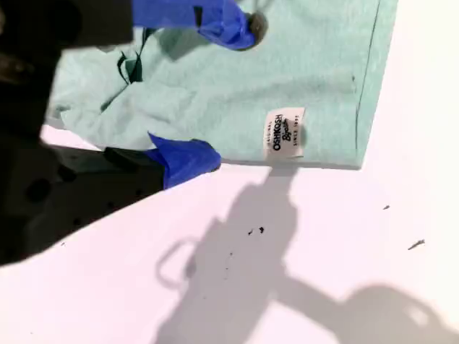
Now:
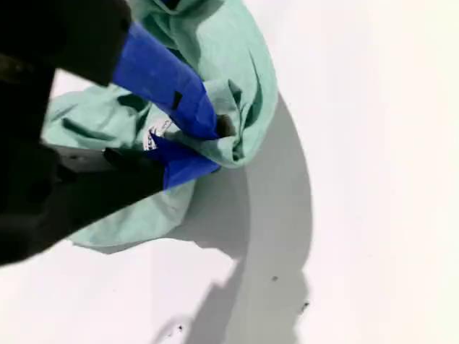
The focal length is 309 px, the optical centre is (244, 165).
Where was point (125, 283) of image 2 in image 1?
[198, 193]
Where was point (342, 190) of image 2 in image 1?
out of view
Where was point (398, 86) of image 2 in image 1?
out of view
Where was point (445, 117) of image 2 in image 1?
out of view
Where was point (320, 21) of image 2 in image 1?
out of view
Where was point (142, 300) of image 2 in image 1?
[213, 214]
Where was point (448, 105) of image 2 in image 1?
out of view
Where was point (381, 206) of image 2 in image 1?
out of view
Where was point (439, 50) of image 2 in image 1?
out of view
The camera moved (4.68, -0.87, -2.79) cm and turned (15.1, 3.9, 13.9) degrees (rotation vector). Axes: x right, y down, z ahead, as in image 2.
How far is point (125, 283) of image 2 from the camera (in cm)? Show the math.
Match in image 1: (198, 193)
Lens distortion: too large to triangulate
Depth ≈ 20.2 cm
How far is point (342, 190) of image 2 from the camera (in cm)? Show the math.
Match in image 1: out of view, so can't triangulate
Depth ≈ 14.4 cm
